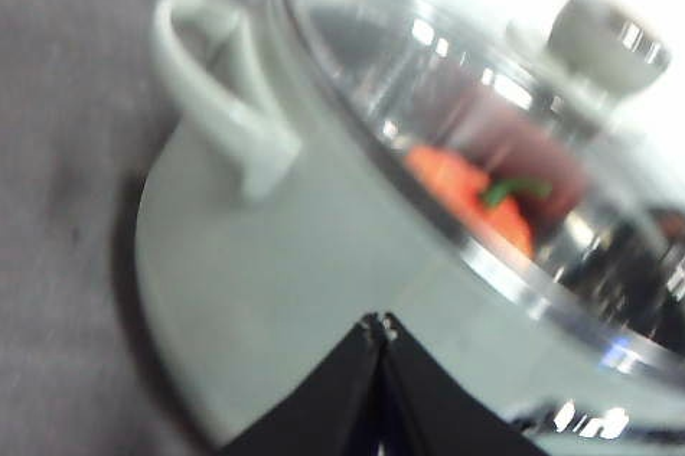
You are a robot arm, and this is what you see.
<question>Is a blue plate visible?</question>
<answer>No</answer>
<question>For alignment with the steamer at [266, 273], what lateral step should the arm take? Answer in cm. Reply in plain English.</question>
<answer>Probably 3.6 centimeters left.</answer>
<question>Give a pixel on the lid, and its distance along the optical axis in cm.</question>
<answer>[606, 41], 23.5 centimeters</answer>
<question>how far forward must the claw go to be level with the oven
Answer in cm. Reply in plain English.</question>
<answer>I can't answer that: there isn't an oven in the photo.</answer>
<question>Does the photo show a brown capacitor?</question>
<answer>No</answer>
